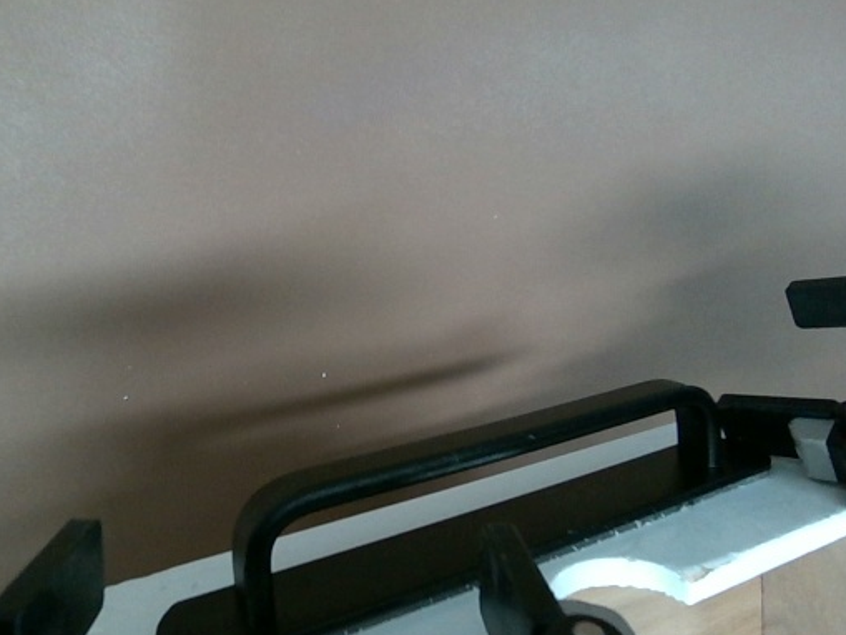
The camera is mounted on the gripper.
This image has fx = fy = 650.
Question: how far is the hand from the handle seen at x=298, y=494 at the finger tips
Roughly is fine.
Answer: 1 cm

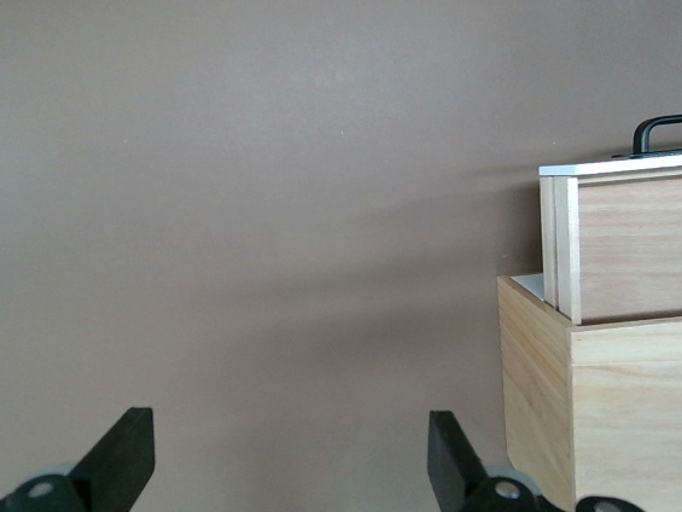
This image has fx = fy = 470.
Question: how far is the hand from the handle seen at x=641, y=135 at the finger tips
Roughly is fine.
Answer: 45 cm

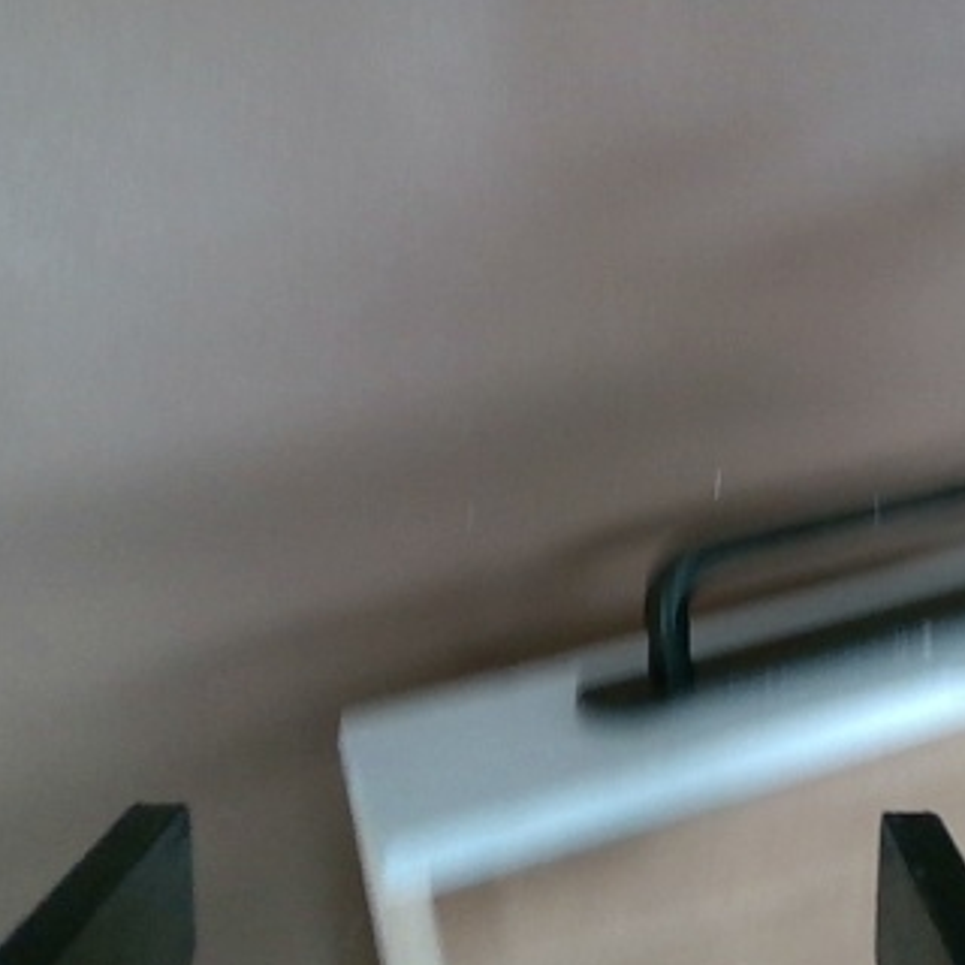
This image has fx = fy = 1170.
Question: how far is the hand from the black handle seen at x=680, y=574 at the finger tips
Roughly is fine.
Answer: 14 cm

